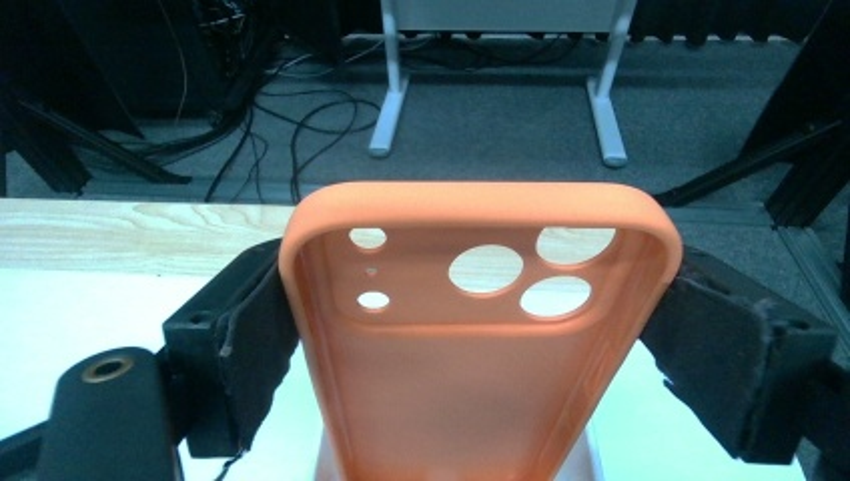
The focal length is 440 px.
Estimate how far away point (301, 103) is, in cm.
167.5
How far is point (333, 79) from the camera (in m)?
1.785
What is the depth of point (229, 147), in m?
1.506
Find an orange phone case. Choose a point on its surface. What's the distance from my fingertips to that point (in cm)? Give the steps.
Where the fingertips would meet: at (458, 265), depth ≈ 11.2 cm
Orange phone case: at (464, 367), depth ≈ 10.0 cm
Forward = object depth − fingertip depth = 10.0 − 11.2 = -1.2 cm
Right of the fingertips ≈ 0.0 cm
Down from the fingertips ≈ 2.3 cm
Straight-line distance = √(forward² + right² + down²) = √((-1.2)² + 0.0² + 2.3²) = 2.6 cm
